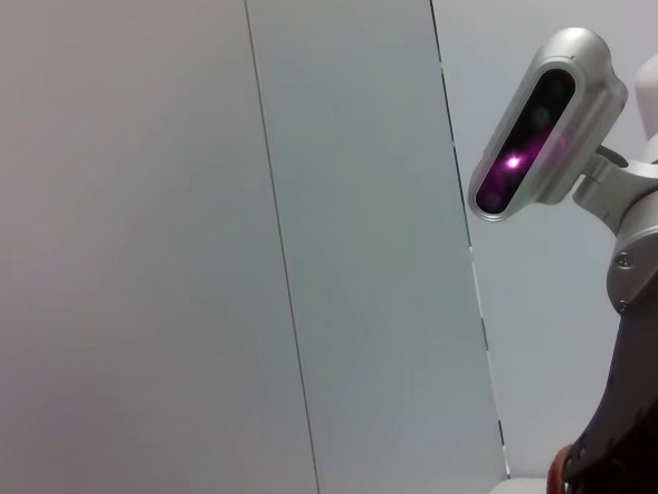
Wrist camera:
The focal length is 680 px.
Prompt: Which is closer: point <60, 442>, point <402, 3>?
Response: point <60, 442>

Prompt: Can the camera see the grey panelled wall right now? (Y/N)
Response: Y

